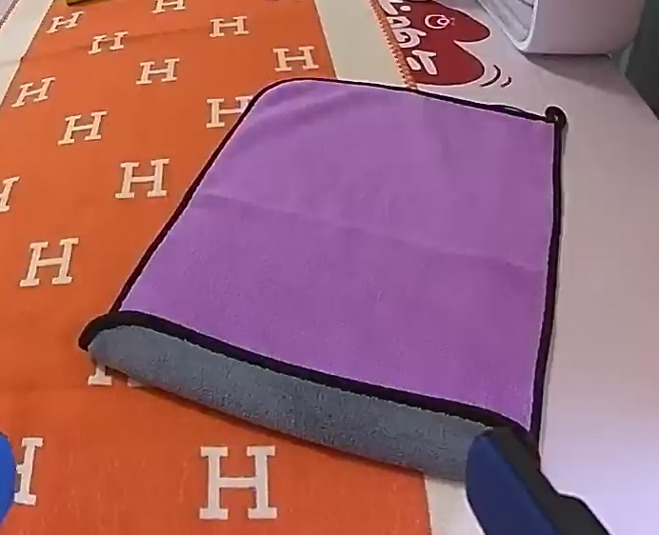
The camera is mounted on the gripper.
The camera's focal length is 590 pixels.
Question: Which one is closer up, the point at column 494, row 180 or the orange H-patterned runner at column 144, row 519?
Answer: Of the two, the point at column 494, row 180 and the orange H-patterned runner at column 144, row 519, the one nearest the camera is the orange H-patterned runner at column 144, row 519.

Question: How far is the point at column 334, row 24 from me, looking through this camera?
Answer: In camera coordinates, the point at column 334, row 24 has a depth of 0.637 metres.

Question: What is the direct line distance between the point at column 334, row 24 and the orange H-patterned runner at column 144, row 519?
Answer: Measured point to point, the point at column 334, row 24 and the orange H-patterned runner at column 144, row 519 are 0.556 metres apart.

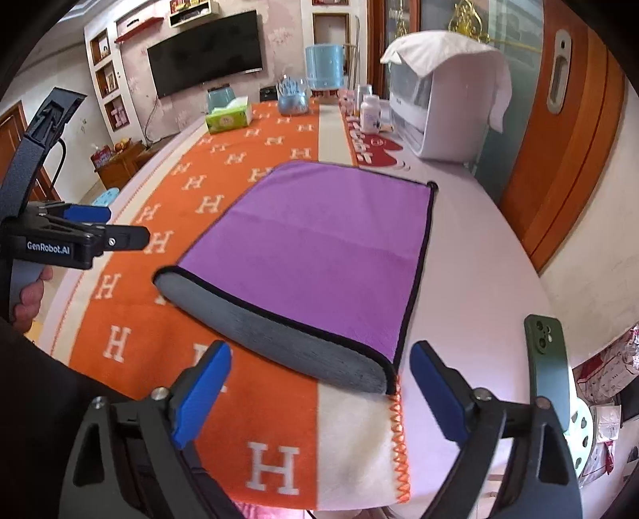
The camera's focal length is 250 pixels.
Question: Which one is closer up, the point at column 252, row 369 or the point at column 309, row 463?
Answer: Of the two, the point at column 252, row 369 and the point at column 309, row 463, the one nearest the camera is the point at column 309, row 463.

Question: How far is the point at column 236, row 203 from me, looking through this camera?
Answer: In camera coordinates, the point at column 236, row 203 has a depth of 0.363 metres.

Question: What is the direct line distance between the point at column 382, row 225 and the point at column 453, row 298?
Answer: Measured point to point, the point at column 382, row 225 and the point at column 453, row 298 are 0.134 metres apart.

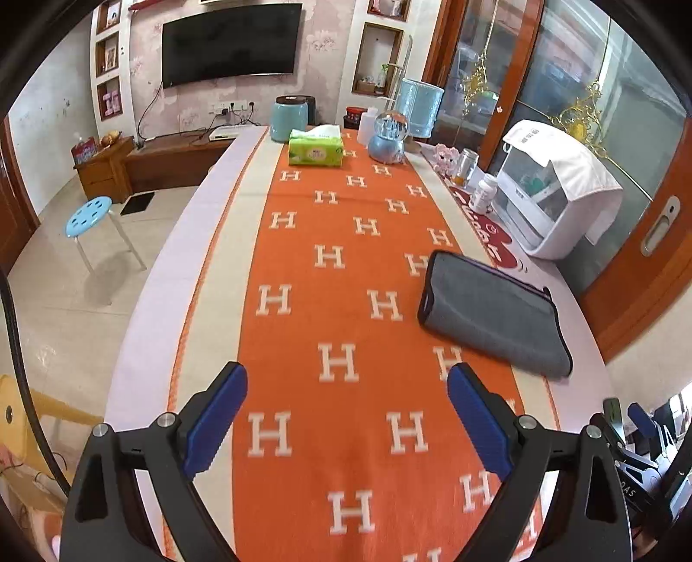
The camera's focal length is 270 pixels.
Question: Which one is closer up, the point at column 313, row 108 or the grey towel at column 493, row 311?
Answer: Of the two, the point at column 313, row 108 and the grey towel at column 493, row 311, the one nearest the camera is the grey towel at column 493, row 311.

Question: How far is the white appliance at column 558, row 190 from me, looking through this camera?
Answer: In camera coordinates, the white appliance at column 558, row 190 has a depth of 0.398 metres.

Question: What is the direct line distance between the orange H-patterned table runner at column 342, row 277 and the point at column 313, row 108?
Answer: Measured point to point, the orange H-patterned table runner at column 342, row 277 and the point at column 313, row 108 are 1.814 metres apart.

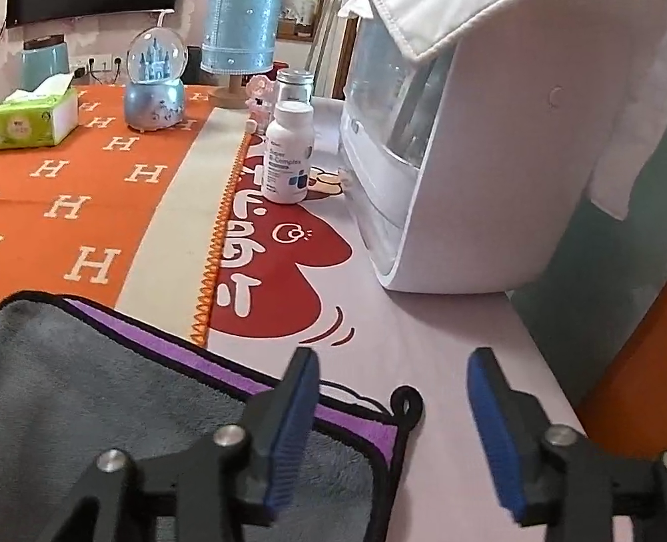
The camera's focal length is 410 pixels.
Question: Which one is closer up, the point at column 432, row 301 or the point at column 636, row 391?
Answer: Of the two, the point at column 432, row 301 and the point at column 636, row 391, the one nearest the camera is the point at column 636, row 391.

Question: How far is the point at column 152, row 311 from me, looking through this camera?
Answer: In camera coordinates, the point at column 152, row 311 has a depth of 0.281 metres.

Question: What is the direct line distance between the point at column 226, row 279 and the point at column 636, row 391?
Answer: Measured point to point, the point at column 226, row 279 and the point at column 636, row 391 are 0.327 metres apart.

